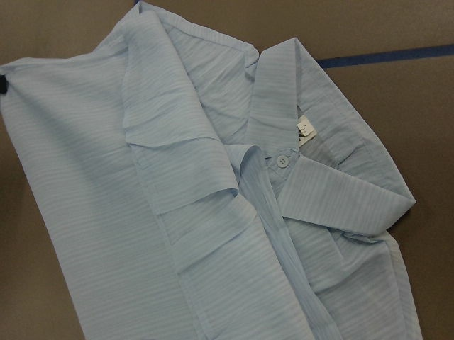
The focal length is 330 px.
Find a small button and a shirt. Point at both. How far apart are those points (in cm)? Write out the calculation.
Small button: at (282, 159), depth ~ 31.8 cm
Shirt: at (197, 226), depth ~ 31.4 cm
Offset across the image ~ 10.4 cm
Depth offset = 31.8 - 31.4 = 0.4 cm
Total distance = sqrt(offset across the image**2 + depth offset**2) = sqrt(10.4**2 + 0.4**2) = 10.4 cm
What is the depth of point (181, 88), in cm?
35.3
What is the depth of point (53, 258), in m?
0.425
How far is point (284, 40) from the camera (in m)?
0.349
